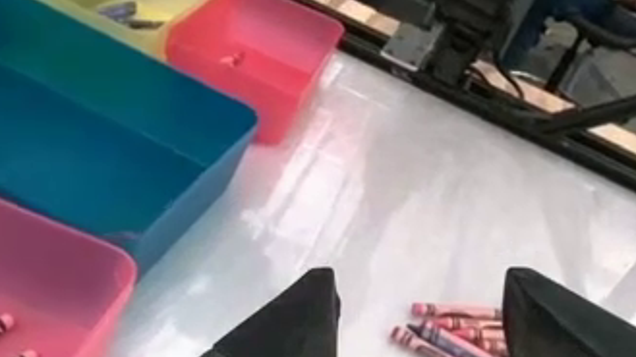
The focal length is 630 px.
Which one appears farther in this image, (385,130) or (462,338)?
(385,130)

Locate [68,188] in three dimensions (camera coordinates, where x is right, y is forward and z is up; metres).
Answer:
(-0.177, 0.461, -0.007)

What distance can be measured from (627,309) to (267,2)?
481 millimetres

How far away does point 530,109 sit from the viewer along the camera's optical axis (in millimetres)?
785

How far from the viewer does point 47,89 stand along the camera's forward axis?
1.770 ft

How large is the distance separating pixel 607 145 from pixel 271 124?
46.8 centimetres

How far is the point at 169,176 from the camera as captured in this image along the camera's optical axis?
504mm

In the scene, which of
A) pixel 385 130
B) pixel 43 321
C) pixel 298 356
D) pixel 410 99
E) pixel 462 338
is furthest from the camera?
pixel 410 99

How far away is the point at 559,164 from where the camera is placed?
0.732 metres

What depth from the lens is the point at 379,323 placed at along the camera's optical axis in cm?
44.8

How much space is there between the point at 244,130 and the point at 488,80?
427 millimetres

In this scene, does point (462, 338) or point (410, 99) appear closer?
point (462, 338)

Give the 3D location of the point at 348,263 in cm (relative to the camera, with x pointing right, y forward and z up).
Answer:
(2.5, 48.7, -6.6)

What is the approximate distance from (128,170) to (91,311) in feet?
0.519

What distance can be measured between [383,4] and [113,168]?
24.8 cm

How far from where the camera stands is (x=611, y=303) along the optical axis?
21.59 inches

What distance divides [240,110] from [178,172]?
0.072m

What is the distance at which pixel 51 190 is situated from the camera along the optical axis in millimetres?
453

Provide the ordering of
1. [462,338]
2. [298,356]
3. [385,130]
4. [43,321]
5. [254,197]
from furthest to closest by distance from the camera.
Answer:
[385,130] > [254,197] > [462,338] > [43,321] > [298,356]

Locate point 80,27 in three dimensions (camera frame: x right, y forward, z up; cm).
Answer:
(-18.6, 50.9, 11.9)

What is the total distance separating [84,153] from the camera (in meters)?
0.494

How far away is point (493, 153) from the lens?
0.702 meters

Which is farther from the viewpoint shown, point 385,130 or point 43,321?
point 385,130
